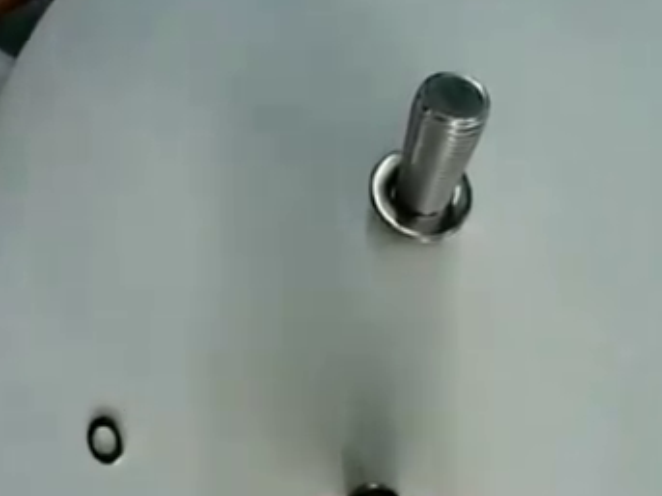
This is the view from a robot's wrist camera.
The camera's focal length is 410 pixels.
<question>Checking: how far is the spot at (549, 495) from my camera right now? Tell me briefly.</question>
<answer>Roughly 0.111 meters.</answer>
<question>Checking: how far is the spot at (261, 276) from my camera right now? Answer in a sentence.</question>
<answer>The depth is 0.146 meters.</answer>
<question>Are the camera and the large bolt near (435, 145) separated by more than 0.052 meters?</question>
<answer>Yes.</answer>
